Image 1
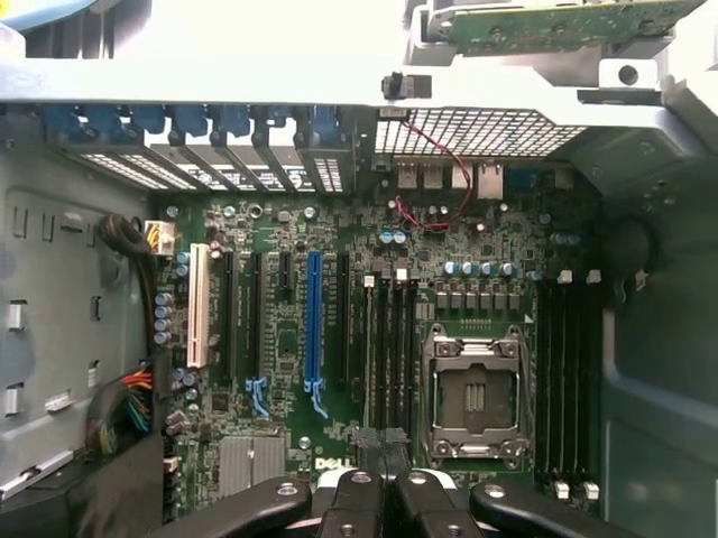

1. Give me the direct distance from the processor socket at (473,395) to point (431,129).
Approximately 7.4 in.
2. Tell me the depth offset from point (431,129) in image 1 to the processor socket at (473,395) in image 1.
About 2.9 in further away.
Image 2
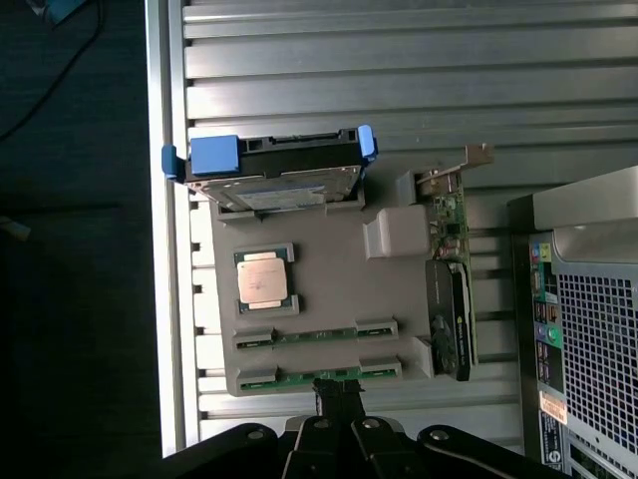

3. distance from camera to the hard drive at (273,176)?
Close to 8.7 in.
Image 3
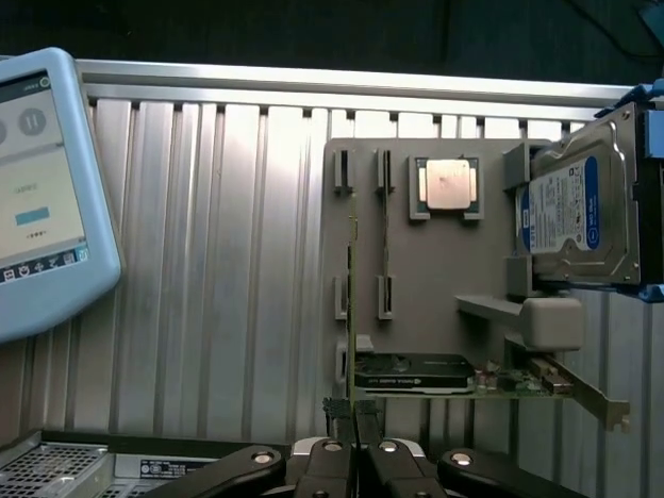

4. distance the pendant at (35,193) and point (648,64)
Just about 64.3 in.
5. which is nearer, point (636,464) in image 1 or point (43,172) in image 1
Point (43,172) in image 1 is closer.
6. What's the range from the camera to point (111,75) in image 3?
The depth is 15.1 in.
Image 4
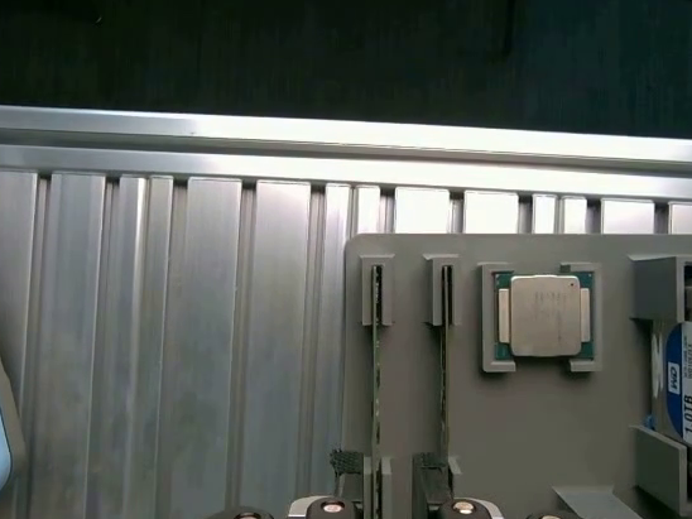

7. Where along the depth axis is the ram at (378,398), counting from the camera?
Around 10.3 in.
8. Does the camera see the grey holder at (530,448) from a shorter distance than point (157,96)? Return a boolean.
True
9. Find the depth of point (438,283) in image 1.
Point (438,283) in image 1 sits about 12.6 in away.
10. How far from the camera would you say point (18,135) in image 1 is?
Depth: 7.8 in.
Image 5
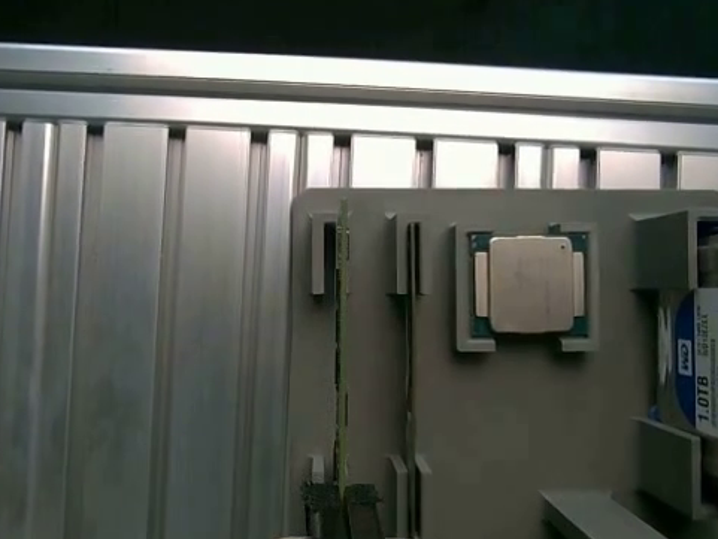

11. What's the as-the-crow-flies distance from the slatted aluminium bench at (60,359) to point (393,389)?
They're about 6.2 in apart.
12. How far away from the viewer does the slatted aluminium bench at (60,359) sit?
10.6 in.
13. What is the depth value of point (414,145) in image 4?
Its depth is about 11.3 in.
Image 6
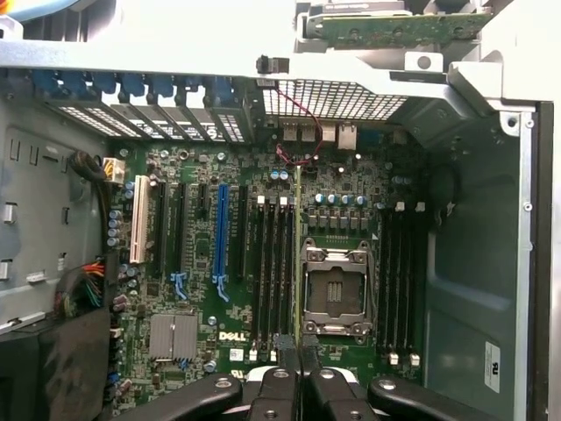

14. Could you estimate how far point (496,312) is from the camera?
It's roughly 9.2 in from the lens.
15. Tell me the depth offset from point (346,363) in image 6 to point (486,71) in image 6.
Close to -5.3 in.
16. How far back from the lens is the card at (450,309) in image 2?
Maybe 11.6 in.
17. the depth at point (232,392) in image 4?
11.1 in or so.
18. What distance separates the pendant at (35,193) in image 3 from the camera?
Approximately 13.5 in.
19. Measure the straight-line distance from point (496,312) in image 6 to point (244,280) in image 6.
Approximately 8.5 in.
